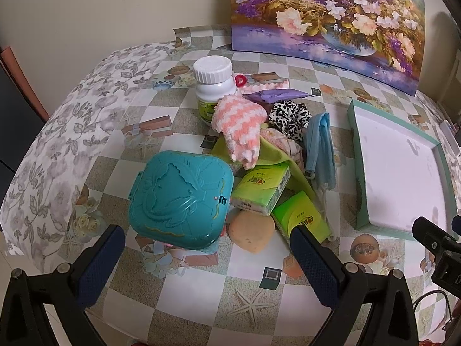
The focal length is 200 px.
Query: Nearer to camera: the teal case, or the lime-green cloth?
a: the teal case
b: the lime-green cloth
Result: a
